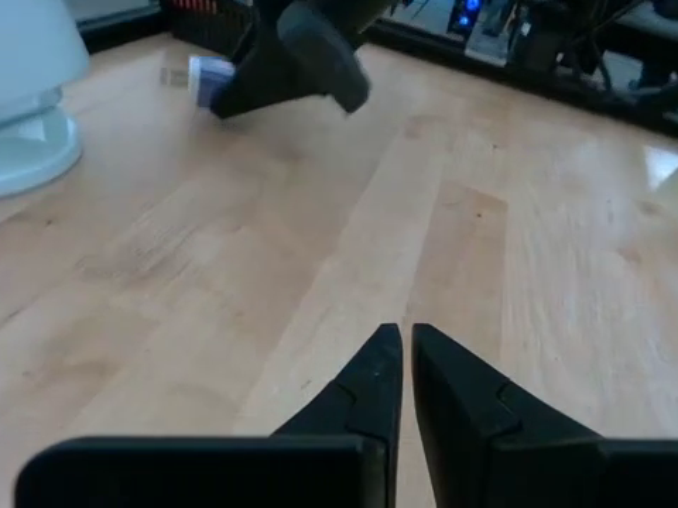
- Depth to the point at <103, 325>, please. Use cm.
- 17.9 cm.
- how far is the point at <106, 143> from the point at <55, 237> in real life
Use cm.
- Somewhere around 9.0 cm.
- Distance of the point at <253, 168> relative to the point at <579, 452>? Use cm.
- 26.8 cm or so.
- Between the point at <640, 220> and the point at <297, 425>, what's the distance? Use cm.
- It comes to 35.7 cm.
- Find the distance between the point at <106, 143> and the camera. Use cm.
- Approximately 27.8 cm.
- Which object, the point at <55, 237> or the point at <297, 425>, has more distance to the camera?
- I think the point at <55, 237>.
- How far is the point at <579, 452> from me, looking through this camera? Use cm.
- I'd say 3.8 cm.
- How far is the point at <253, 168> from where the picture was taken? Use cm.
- That's 28.6 cm.
